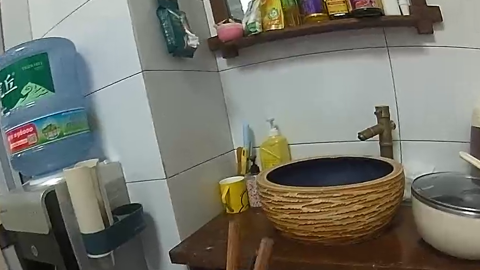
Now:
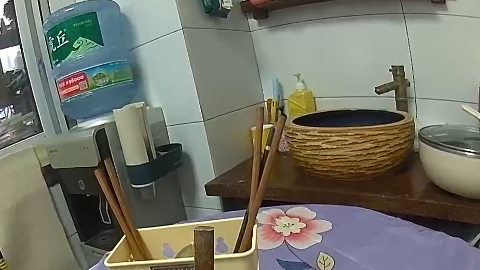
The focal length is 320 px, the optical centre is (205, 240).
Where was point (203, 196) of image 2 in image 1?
[168, 262]
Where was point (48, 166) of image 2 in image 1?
[0, 226]
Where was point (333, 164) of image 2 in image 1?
[316, 229]
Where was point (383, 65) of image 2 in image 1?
[365, 105]
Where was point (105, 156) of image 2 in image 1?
[56, 222]
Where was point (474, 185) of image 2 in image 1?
[475, 246]
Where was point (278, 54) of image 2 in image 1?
[249, 97]
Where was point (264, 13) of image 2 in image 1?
[234, 51]
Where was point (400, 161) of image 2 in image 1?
[390, 219]
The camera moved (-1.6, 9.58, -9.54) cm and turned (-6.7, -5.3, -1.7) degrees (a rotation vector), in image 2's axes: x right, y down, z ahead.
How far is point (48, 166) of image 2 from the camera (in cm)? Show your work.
In image 1: (0, 226)
Lens distortion: too large to triangulate
Estimated depth ≈ 103.3 cm
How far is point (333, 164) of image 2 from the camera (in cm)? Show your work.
In image 1: (316, 229)
Lens distortion: too large to triangulate
Estimated depth ≈ 72.2 cm
